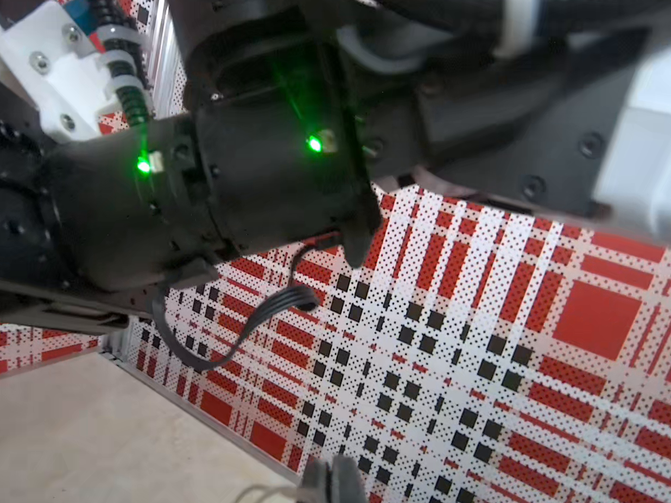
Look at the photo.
Operator: Which is closer to where the photo was taken from, the surface at (326, 204) or the surface at (470, 310)?
Robot: the surface at (326, 204)
Operator: Camera-to-surface at (511, 409) range, in mm?
Robot: 462 millimetres
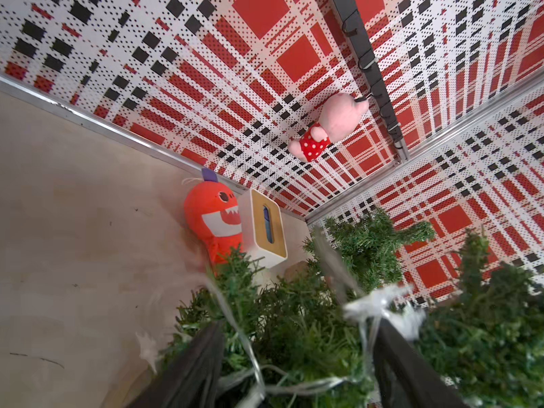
Operator: Which is closer to where the photo was taken from, the surface at (124, 384) or the surface at (482, 64)?
Robot: the surface at (124, 384)
Operator: Camera-to-surface at (306, 59) range, in mm?
Robot: 466 millimetres
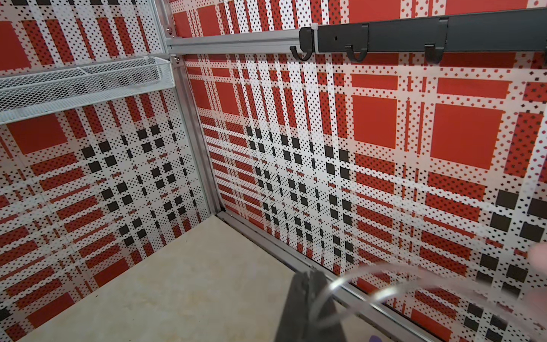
Operator: Which is closer to where the photo was taken from, the surface at (513, 270) or the surface at (189, 42)?
Robot: the surface at (513, 270)
Operator: Camera-to-surface at (25, 52) range, in mm?
Robot: 508 millimetres
